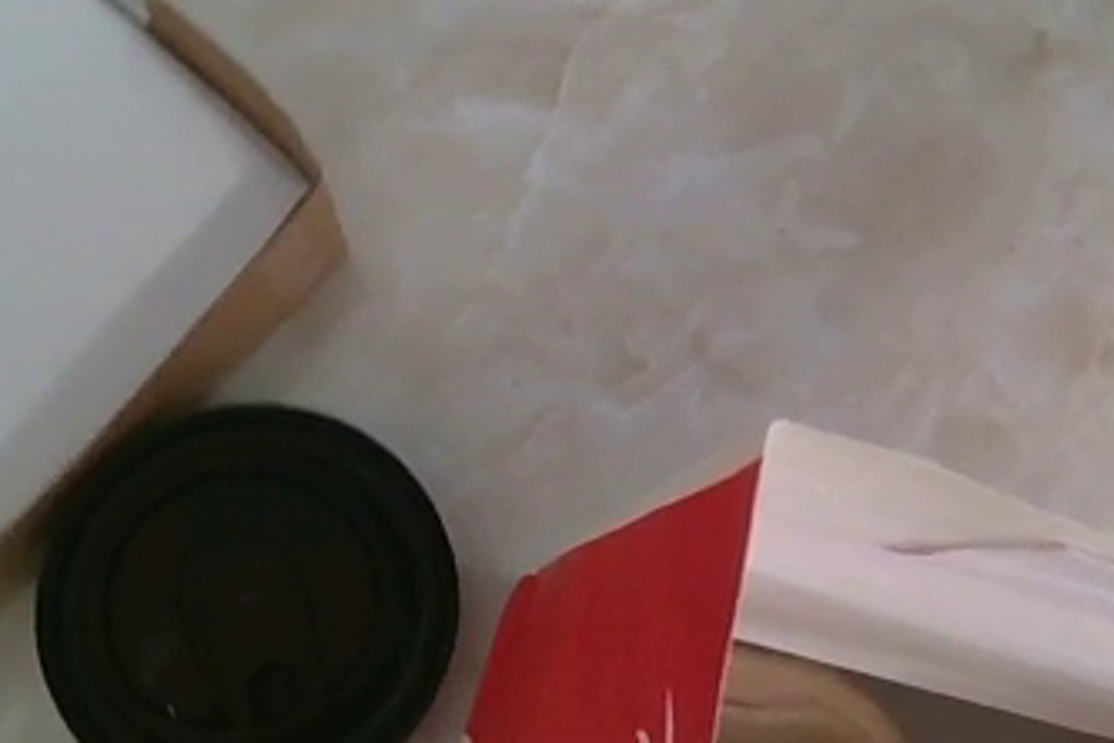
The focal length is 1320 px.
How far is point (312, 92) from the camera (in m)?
0.343
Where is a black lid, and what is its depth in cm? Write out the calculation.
Pixel: (245, 614)
Edge pixels: (38, 609), (456, 609)
Apparent size = 456 - 38 = 418 px
Actual size: about 8.9 cm
Depth = focal length * actual size / apparent size = 1320 * 8.9 / 418 = 28.1 cm
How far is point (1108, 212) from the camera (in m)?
0.377
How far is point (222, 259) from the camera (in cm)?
29.7
